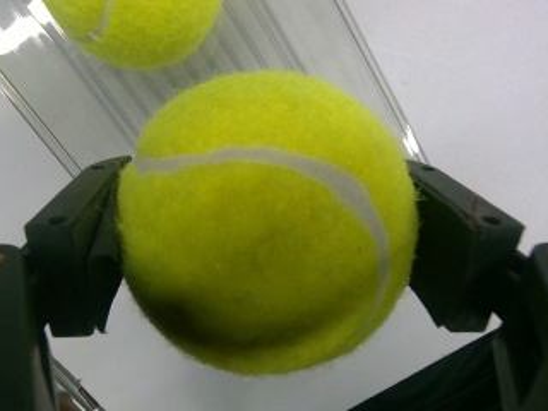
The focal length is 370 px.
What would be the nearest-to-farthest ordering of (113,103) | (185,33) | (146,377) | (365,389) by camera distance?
(185,33), (113,103), (146,377), (365,389)

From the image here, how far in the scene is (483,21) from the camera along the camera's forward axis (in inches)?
7.55

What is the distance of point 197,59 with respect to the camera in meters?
0.175

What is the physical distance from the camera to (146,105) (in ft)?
0.579

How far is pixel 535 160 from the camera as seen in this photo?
8.56 inches

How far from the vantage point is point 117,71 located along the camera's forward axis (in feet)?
0.559

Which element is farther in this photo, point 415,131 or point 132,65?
point 415,131

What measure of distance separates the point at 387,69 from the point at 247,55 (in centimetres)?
7.1

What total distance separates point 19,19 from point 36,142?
2.20 inches

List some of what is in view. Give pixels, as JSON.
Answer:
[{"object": "yellow tennis ball", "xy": [266, 225]}, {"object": "clear plastic tray", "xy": [50, 95]}]

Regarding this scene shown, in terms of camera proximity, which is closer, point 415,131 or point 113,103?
point 113,103

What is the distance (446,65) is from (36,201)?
8.65 inches

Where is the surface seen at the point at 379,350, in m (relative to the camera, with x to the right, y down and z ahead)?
(0.065, 0.090, 0.238)

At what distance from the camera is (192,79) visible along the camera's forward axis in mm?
177

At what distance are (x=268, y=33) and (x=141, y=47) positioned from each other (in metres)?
0.074

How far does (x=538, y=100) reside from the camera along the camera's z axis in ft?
0.682

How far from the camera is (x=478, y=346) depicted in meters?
0.247

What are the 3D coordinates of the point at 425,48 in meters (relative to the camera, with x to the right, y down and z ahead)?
(0.074, -0.078, 0.191)
